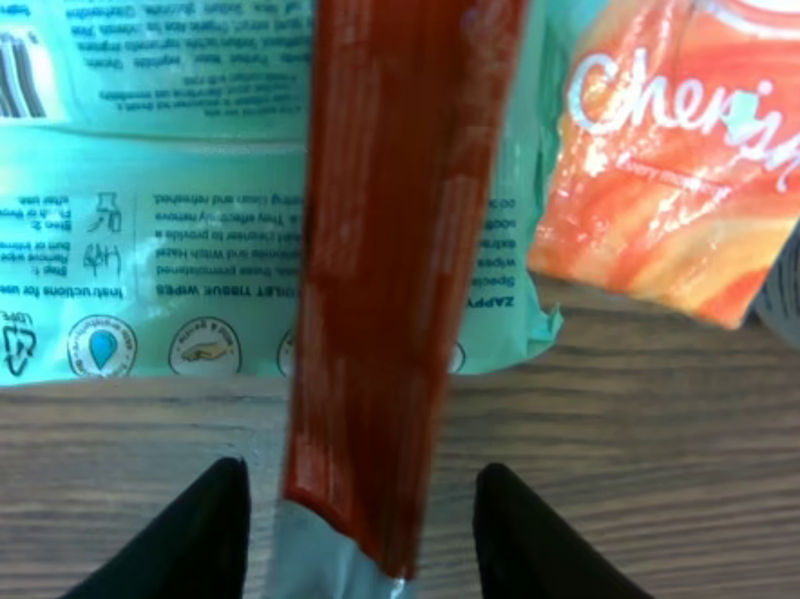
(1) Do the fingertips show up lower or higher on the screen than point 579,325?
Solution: lower
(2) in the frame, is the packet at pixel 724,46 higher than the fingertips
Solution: yes
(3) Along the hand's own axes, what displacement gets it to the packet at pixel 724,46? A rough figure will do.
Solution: 6 centimetres to the right, then 7 centimetres up, then 3 centimetres forward
